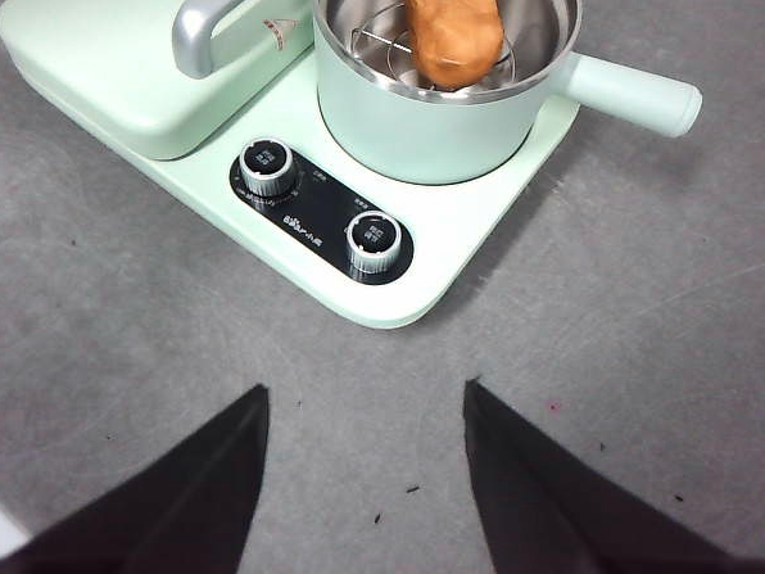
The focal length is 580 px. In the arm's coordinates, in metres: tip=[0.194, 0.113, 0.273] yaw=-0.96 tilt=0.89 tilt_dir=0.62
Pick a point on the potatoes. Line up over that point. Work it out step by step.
Potatoes: pixel (453, 18)
Where the gripper would land: (362, 526)
Error right in the image: about 0.048 m
Error up in the image: about 0.255 m
Image right, in the arm's axes = (cos(yaw), sin(yaw)) = (cos(-0.96), sin(-0.96)) = (0.574, -0.819)
Image up, in the arm's axes = (-sin(yaw), cos(yaw)) = (0.819, 0.574)
Move = error right * image right + error up * image up = 0.048 * (0.574, -0.819) + 0.255 * (0.819, 0.574) = (0.236, 0.107) m
Target = tip + move = (0.194, 0.113) + (0.236, 0.107) = (0.430, 0.220) m
Length of the move = sqrt(0.236^2 + 0.107^2) = 0.259 m
Lined up already (within 0.02 m)? 0.259 >= 0.02, so no
